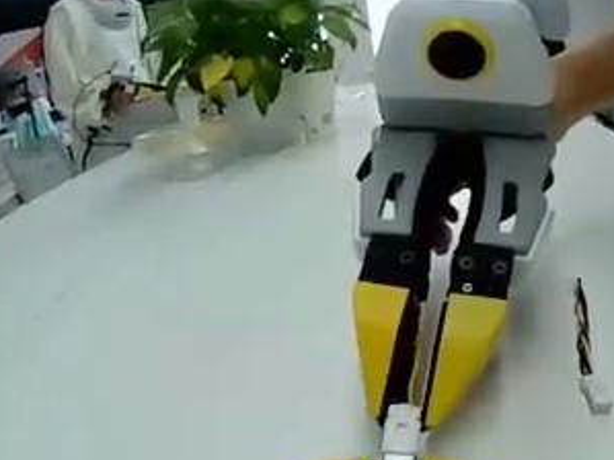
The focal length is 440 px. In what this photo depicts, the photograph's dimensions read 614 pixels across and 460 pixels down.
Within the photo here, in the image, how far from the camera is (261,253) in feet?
1.088

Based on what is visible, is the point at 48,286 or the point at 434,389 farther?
the point at 48,286

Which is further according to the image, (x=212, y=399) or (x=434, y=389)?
(x=212, y=399)

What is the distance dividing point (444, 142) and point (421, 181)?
2.5 centimetres

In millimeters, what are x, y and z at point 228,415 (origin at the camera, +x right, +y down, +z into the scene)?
(-37, 79, 176)

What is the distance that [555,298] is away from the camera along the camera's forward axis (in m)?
0.200

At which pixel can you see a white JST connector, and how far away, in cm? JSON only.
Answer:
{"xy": [399, 442], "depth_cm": 12.0}

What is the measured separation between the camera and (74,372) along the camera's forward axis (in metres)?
0.228

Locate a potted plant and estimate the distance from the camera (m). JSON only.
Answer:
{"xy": [245, 48], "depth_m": 0.604}

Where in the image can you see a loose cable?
(584,343)

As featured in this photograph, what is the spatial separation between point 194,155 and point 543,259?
1.944 ft

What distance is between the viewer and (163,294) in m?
0.300

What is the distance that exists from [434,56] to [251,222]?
0.881 ft

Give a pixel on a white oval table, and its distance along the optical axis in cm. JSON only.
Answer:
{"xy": [58, 366], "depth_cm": 23.9}

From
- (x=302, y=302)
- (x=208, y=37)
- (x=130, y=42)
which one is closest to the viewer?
(x=302, y=302)

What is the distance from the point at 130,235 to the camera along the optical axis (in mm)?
452

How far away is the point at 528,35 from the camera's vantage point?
0.463ft

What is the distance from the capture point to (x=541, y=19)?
14.9 cm

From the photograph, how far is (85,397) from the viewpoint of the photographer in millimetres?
205

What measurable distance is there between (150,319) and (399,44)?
22.0 centimetres

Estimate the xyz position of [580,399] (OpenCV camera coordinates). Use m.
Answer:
(0.105, 0.067, 0.136)
